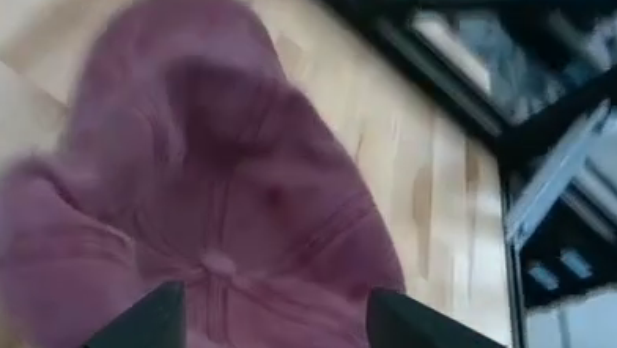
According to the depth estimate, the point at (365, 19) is 57.0 centimetres from the camera.
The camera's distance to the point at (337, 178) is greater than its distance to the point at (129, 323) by 23.1 centimetres.
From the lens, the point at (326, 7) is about 57.0 centimetres away.
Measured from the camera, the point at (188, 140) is 28.7 centimetres away.
